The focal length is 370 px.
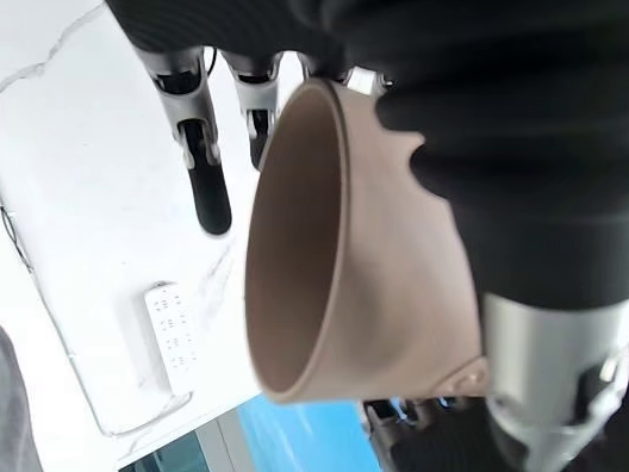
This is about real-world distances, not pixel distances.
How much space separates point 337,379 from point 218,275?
0.70 m

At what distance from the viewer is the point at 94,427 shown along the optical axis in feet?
1.89

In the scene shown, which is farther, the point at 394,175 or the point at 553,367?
the point at 394,175

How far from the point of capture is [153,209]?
70.0cm

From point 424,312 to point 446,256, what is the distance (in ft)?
0.05

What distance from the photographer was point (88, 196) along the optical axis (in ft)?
2.14

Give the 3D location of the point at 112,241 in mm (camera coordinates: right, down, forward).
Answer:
(-362, 11, 673)

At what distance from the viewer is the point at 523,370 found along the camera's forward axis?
2.80 inches

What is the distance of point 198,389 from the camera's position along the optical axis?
30.18 inches

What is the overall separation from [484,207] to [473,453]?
0.13m

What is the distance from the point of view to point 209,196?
0.15m

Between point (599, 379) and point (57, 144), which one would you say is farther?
point (57, 144)

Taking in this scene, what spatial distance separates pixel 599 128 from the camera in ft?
0.15

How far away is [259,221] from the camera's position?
0.15 m

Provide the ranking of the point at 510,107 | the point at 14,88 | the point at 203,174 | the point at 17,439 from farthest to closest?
1. the point at 14,88
2. the point at 17,439
3. the point at 203,174
4. the point at 510,107

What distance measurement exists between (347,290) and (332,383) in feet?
0.09

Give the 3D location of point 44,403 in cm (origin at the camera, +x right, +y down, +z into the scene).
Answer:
(-30.6, 19.0, 42.3)

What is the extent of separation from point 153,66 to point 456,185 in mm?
90

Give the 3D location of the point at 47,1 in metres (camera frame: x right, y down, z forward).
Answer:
(-0.423, -0.370, 0.603)

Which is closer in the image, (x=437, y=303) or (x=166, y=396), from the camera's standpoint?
(x=437, y=303)

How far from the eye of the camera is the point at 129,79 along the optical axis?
663 mm

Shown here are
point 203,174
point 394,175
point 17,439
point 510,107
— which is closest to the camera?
point 510,107

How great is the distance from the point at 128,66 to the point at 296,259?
0.67m
